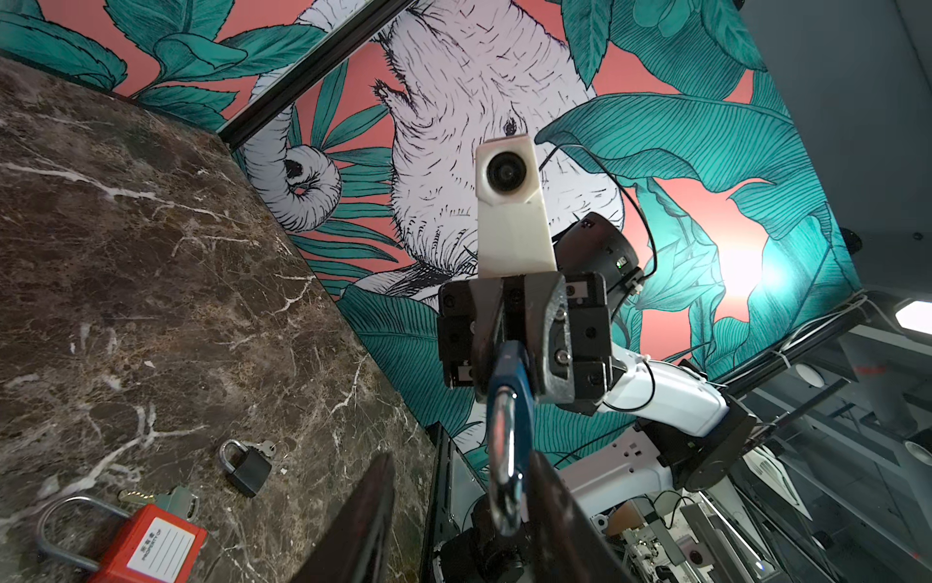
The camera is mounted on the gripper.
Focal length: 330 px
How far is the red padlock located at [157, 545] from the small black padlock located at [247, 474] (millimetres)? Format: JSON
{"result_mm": 86}

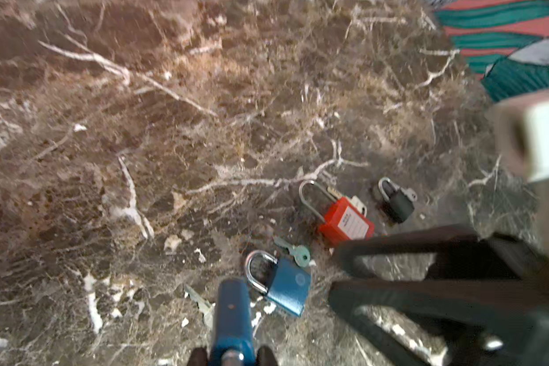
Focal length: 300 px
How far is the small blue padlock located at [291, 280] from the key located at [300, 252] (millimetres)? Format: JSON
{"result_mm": 36}

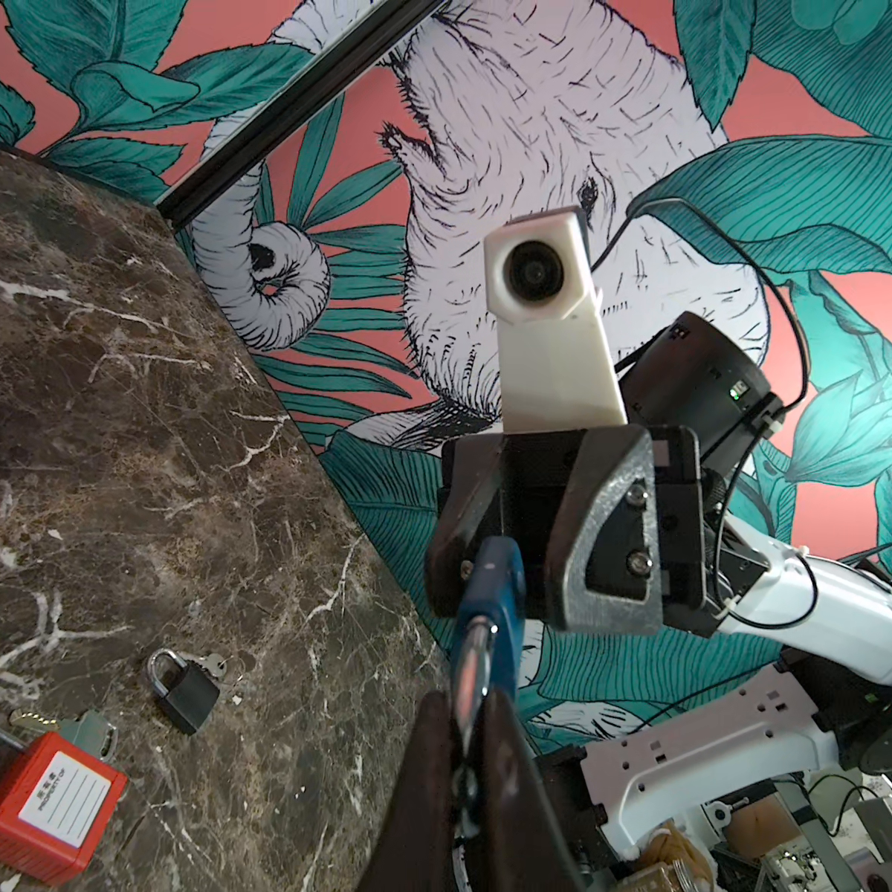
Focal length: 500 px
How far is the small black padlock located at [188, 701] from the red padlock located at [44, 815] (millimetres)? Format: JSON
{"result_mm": 96}

